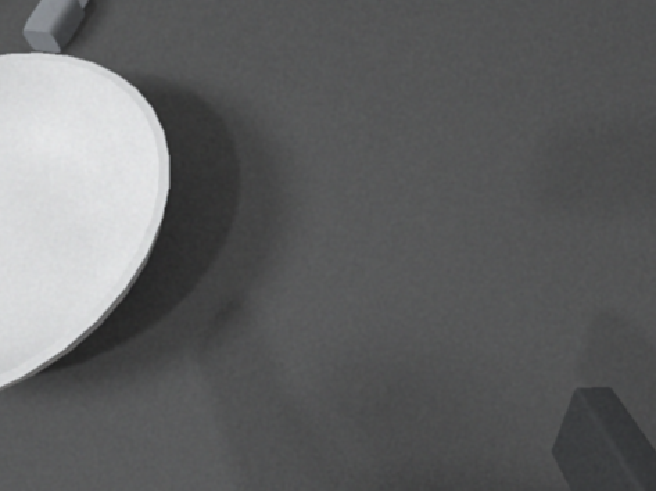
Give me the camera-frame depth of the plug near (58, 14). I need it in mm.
Around 241 millimeters.

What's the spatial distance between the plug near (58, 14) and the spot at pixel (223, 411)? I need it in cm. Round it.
My estimate is 19 centimeters.

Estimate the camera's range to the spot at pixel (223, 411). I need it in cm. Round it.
16 centimeters or so.

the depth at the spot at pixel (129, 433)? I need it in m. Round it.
Roughly 0.16 meters.

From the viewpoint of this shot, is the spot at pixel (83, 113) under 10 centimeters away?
No.

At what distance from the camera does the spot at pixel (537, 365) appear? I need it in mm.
The camera is 165 millimeters from the spot at pixel (537, 365).

